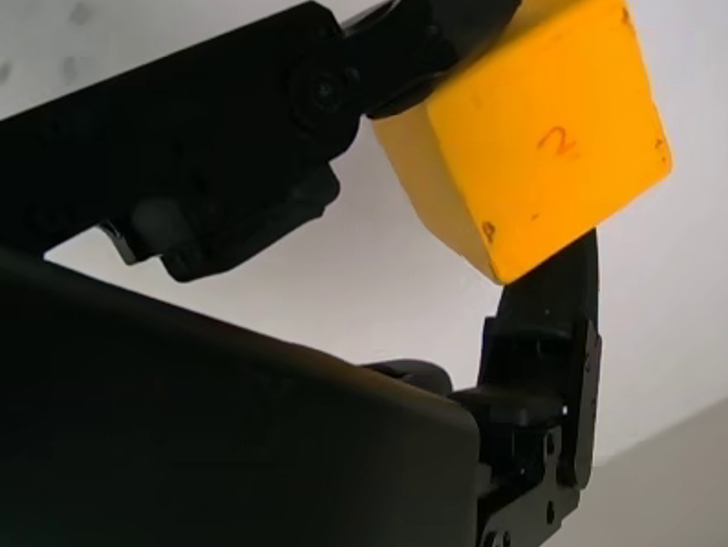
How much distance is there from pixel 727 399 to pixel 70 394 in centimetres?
75.9

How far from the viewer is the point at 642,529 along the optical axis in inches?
25.23

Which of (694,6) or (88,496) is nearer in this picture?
(88,496)

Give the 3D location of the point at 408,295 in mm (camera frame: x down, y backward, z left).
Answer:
(11, -384, -24)

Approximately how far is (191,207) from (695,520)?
0.687 m

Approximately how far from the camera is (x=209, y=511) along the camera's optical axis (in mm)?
65

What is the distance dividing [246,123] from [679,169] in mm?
381

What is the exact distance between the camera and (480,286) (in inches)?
15.95

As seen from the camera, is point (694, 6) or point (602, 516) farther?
point (602, 516)

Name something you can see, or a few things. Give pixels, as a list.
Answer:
- yellow block (531,134)

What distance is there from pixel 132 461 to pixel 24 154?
3.2cm

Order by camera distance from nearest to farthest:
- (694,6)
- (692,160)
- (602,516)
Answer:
(694,6) < (692,160) < (602,516)

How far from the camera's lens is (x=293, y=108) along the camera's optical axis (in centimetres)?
8.7

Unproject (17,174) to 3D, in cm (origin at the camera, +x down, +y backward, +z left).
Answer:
(-1.0, -7.2, 3.3)

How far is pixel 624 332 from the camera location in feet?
1.696

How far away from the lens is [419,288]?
383 mm

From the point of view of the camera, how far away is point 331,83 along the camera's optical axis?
0.090 metres

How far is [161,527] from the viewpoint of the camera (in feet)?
0.206
